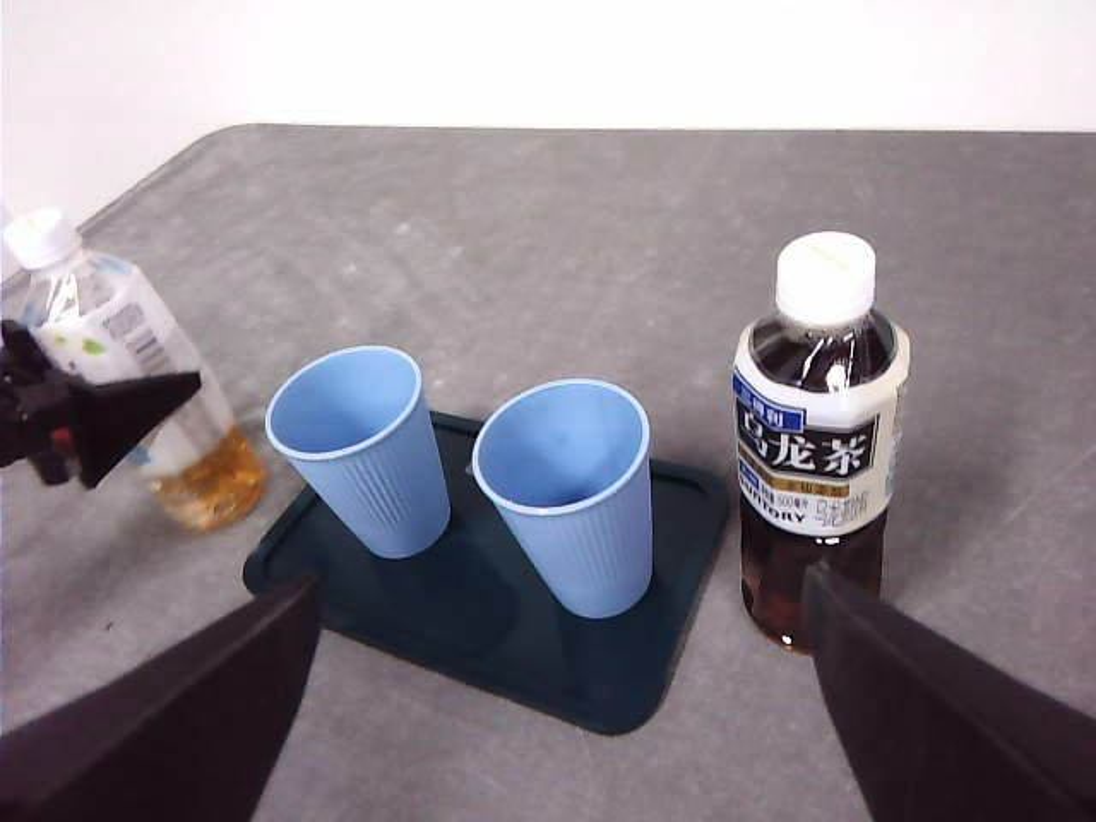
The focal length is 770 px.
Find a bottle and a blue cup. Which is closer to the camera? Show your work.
Bottle: pixel (819, 367), depth: about 26.0 cm
Blue cup: pixel (348, 418), depth: about 44.5 cm
Comparison: 26.0 < 44.5
Closer: bottle
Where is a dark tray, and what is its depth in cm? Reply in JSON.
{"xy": [463, 608], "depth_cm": 42.3}
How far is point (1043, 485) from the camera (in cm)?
41.3
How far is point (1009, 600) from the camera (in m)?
0.374
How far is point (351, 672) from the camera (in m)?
0.413
